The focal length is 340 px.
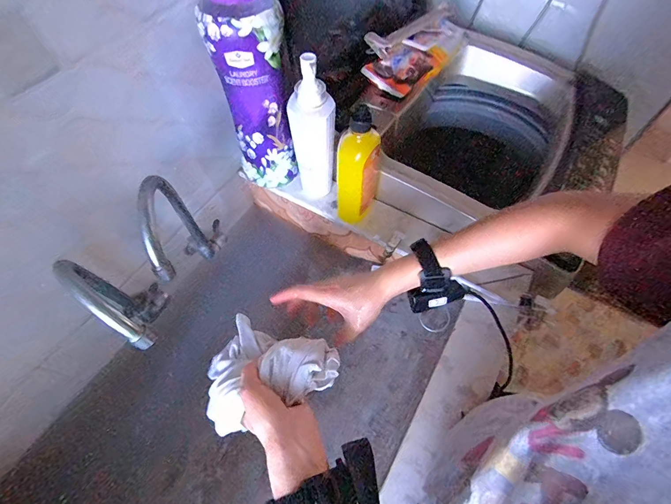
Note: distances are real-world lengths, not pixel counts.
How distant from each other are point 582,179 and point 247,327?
0.660 meters

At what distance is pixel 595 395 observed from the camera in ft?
0.677

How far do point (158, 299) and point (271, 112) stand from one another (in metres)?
0.373

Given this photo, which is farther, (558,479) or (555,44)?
(555,44)

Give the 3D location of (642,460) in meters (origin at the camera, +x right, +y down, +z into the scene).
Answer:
(0.157, 0.106, 0.175)

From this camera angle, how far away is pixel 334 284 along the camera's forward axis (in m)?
0.435

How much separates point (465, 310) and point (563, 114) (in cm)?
57.8

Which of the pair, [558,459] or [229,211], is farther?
[229,211]

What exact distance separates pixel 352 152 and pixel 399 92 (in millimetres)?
268

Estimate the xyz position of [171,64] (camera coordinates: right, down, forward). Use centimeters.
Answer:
(-22.0, -25.2, 46.0)

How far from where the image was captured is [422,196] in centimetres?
58.5

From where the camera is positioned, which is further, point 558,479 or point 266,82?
point 266,82

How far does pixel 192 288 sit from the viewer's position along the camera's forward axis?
644mm

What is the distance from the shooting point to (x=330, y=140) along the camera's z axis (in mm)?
535

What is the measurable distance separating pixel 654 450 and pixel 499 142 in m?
0.858

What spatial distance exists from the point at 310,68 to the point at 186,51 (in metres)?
0.174

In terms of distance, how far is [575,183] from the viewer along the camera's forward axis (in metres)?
0.650

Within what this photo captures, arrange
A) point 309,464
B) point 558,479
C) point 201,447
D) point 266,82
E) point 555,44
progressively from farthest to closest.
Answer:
point 555,44 > point 201,447 > point 266,82 > point 309,464 > point 558,479

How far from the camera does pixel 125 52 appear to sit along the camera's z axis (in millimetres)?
411

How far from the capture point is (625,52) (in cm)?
88.3

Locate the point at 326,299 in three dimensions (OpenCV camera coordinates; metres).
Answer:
(-0.012, 0.060, 0.431)

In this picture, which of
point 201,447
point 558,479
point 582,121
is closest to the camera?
point 558,479

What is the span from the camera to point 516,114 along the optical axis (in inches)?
33.57
